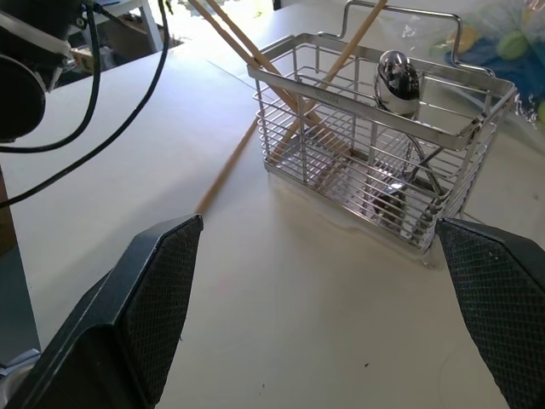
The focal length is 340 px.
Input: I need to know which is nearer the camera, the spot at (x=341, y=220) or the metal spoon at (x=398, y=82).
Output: It looks like the metal spoon at (x=398, y=82) is nearer.
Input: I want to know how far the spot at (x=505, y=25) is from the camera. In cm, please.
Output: Approximately 41.2 centimetres.
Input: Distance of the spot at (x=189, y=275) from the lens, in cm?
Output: Roughly 8.8 centimetres from the viewpoint.
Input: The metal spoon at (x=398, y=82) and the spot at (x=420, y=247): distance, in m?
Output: That's roughly 0.151 metres.
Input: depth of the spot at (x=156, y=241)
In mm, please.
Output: I'd estimate 76 millimetres.
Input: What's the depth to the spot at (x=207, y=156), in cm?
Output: Around 44.6 centimetres.
